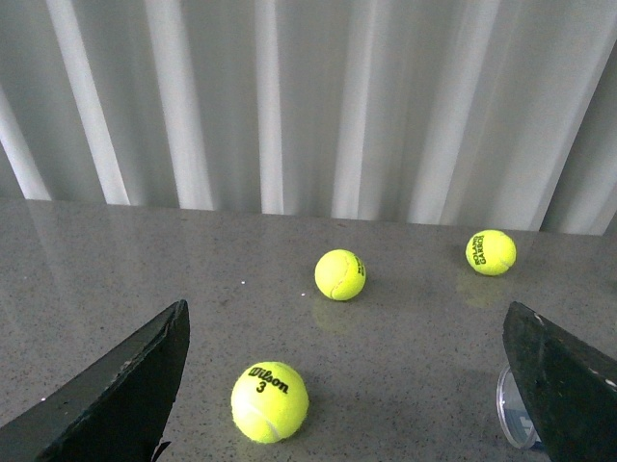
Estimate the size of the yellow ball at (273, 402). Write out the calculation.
Physical span ≈ 6.8 cm
Edge pixels: (231, 402), (308, 402)
Apparent span = 308 - 231 = 77 px
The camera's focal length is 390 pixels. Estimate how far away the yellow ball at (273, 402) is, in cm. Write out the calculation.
Distance from the camera = focal length * physical span / apparent span = 390 * 6.8 / 77 = 34.4 cm
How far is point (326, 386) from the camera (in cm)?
40.6
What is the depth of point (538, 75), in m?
0.588
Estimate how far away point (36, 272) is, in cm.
54.7
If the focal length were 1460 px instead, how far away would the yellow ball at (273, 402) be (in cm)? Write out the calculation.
Distance from the camera = focal length * physical span / apparent span = 1460 * 6.8 / 77 = 128.9 cm
